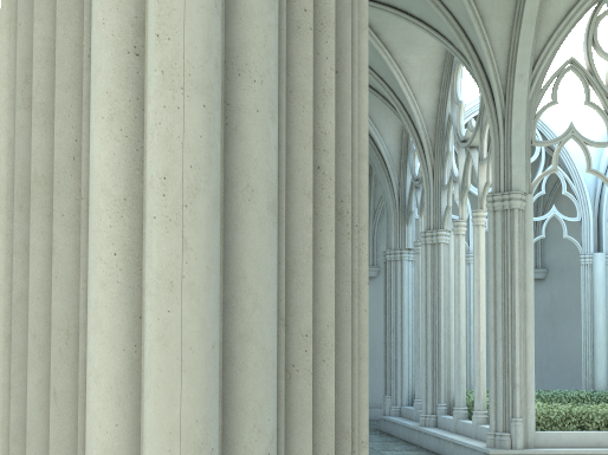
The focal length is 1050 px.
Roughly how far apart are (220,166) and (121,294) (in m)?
0.27

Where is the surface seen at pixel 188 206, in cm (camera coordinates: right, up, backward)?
(-19, 3, -170)

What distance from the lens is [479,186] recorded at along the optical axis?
56.8ft

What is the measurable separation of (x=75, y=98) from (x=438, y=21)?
1504cm

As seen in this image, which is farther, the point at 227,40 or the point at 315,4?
the point at 315,4

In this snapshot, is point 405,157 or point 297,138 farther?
point 405,157

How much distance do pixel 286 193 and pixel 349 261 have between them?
186 mm

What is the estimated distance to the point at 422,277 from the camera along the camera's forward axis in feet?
65.7

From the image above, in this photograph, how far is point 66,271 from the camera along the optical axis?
1.85 meters

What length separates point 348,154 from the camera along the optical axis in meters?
2.00

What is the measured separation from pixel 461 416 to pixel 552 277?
37.6 ft

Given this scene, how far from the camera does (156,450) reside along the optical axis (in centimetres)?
165

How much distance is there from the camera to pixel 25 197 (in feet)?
6.34

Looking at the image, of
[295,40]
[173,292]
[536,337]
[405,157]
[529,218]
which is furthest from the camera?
[536,337]

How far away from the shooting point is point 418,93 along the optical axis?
19.8 metres

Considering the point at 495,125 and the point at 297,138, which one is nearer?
the point at 297,138

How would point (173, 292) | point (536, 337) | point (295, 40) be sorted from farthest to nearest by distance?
1. point (536, 337)
2. point (295, 40)
3. point (173, 292)

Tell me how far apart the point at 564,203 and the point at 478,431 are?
13.6m

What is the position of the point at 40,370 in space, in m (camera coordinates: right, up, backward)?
(-0.47, -0.26, -1.86)

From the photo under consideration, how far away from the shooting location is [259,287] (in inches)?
70.6

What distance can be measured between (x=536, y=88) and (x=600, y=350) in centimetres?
994

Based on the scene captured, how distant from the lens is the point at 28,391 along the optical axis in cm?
185

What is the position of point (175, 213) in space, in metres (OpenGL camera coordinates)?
(-0.21, 0.02, -1.69)
